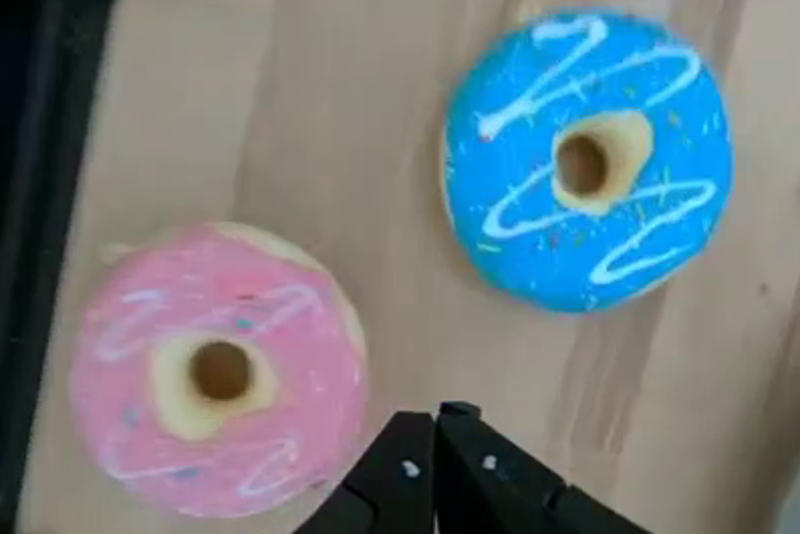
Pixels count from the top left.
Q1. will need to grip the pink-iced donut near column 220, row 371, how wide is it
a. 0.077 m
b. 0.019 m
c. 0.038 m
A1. a. 0.077 m

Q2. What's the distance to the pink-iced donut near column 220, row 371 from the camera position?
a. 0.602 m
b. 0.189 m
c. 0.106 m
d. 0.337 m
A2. b. 0.189 m

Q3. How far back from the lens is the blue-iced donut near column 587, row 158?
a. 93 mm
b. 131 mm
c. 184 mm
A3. c. 184 mm

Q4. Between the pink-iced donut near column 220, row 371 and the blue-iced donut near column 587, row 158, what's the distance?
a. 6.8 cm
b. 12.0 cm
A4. b. 12.0 cm

